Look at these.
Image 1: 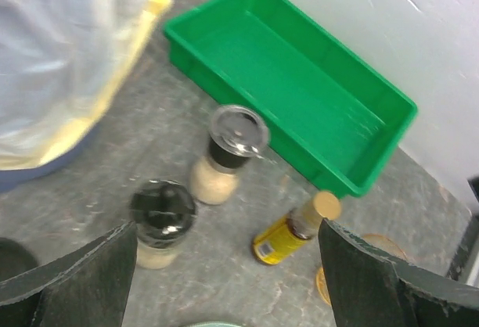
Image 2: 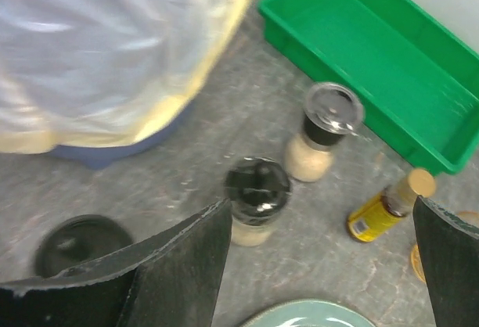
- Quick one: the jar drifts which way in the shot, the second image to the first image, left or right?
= left
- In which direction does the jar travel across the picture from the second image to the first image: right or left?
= left
